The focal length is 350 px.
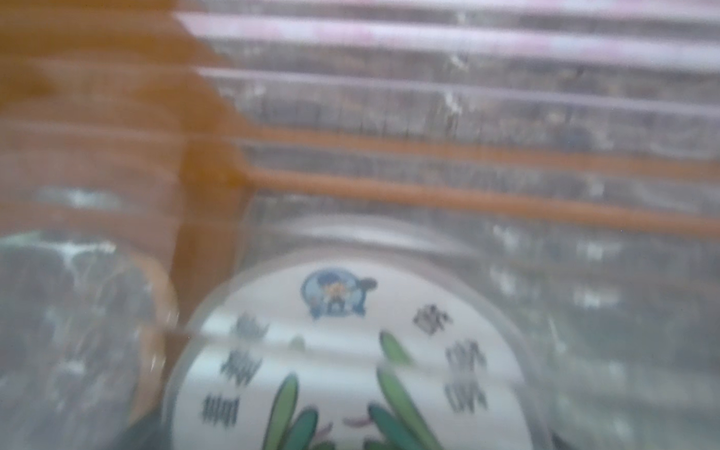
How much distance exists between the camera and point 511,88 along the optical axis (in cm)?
21.9

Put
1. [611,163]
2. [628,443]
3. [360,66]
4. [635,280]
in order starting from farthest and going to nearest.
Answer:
[360,66] → [611,163] → [635,280] → [628,443]

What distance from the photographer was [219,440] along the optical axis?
0.085 meters

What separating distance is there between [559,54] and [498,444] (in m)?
0.230

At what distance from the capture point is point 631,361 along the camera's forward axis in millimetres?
161

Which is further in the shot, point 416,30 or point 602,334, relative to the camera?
point 416,30

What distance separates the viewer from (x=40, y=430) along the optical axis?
16.2 centimetres

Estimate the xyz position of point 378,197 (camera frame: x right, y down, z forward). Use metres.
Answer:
(0.010, -0.015, 0.192)

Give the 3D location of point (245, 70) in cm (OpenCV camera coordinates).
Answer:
(-8.0, -10.0, 23.4)

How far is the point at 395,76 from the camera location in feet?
0.745

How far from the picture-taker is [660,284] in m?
0.171

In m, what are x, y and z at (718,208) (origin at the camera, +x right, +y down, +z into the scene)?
(0.183, -0.008, 0.182)

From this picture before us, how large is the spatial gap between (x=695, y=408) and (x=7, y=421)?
1.025 feet

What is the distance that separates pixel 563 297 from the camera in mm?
170

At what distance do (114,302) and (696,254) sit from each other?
29.7 centimetres

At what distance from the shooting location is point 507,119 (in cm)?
21.0

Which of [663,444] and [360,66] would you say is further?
[360,66]

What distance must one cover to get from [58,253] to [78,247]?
0.012 meters

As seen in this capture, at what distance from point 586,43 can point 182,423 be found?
0.294 metres

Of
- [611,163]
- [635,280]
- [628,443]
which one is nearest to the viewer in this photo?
[628,443]

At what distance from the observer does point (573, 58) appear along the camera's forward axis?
22.8cm

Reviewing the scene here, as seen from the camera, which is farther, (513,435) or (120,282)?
(120,282)

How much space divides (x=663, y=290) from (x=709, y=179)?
0.229 ft
